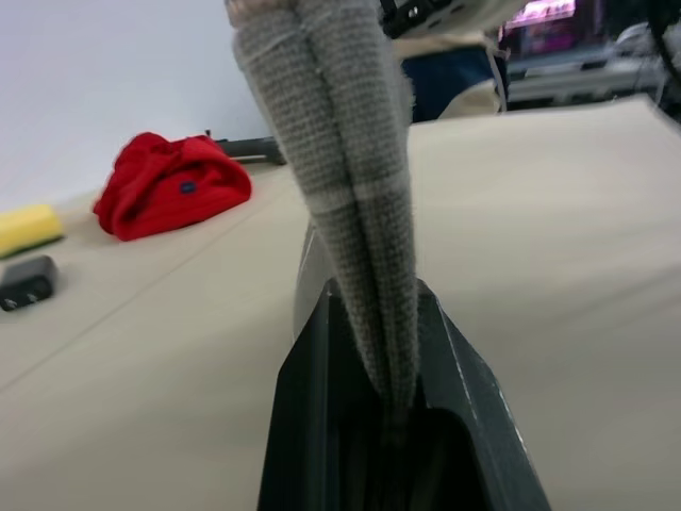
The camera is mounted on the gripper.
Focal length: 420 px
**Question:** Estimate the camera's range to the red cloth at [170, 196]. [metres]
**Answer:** 0.428

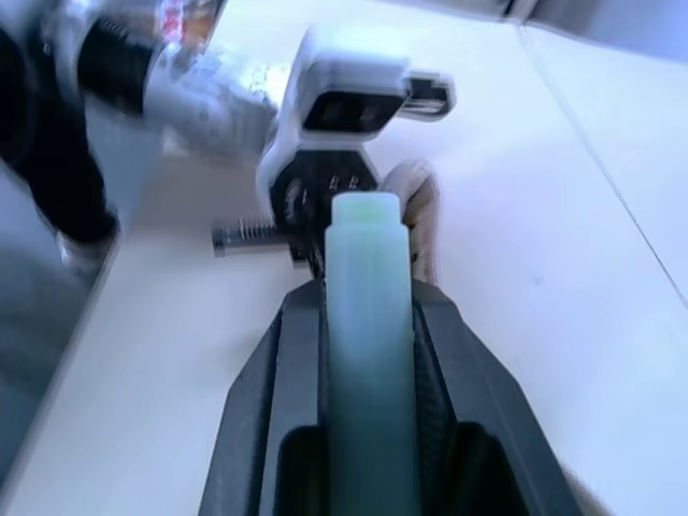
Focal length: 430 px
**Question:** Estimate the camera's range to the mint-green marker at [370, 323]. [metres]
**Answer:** 0.077

